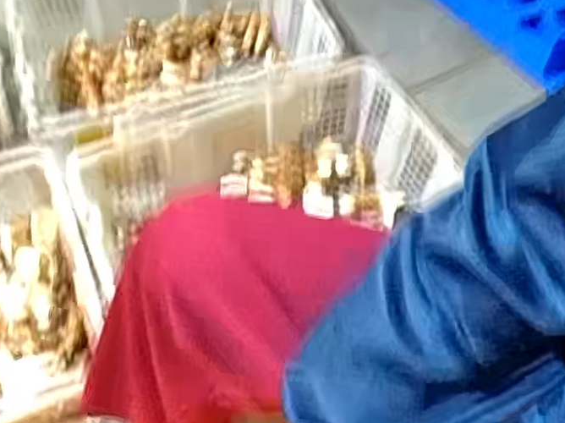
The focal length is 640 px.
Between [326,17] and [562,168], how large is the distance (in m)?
0.782

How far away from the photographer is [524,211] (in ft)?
1.073

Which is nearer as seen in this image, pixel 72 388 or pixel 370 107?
pixel 72 388

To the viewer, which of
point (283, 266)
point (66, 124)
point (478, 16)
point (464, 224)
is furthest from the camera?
point (478, 16)

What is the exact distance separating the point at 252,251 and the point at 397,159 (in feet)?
1.903

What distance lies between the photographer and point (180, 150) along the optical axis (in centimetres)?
91.2

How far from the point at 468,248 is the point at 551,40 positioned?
2.753 ft

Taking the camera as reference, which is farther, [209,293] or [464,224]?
[209,293]

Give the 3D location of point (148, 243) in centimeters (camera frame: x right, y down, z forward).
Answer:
(-9.5, 2.3, 45.3)

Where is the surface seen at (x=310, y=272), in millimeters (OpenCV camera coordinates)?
(19, 41, 433)

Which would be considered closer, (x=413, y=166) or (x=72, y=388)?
(x=72, y=388)

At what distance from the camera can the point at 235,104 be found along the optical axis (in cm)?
92.4

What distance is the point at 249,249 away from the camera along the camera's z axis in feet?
1.421

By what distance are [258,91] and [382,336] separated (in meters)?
0.604

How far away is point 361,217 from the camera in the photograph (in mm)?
976

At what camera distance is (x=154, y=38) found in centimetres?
113.6

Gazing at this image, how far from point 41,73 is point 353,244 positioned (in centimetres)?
84.0

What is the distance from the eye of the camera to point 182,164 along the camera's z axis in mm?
928

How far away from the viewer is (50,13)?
111.8 centimetres

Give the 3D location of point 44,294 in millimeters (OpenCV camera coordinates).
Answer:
(-314, 110, 834)

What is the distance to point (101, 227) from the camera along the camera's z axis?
2.609ft

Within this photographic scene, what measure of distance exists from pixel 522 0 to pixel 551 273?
0.931 meters

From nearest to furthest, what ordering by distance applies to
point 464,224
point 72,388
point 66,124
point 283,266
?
point 464,224 < point 283,266 < point 72,388 < point 66,124
